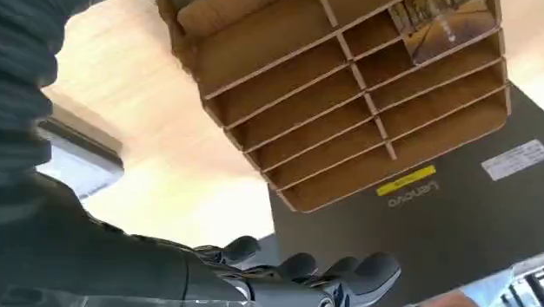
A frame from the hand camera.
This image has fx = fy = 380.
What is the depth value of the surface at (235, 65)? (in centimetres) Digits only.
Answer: 25.9
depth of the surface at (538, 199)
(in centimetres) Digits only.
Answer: 35.2
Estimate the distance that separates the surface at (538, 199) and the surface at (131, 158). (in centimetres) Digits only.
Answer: 42.9
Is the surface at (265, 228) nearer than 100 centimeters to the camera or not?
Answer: Yep
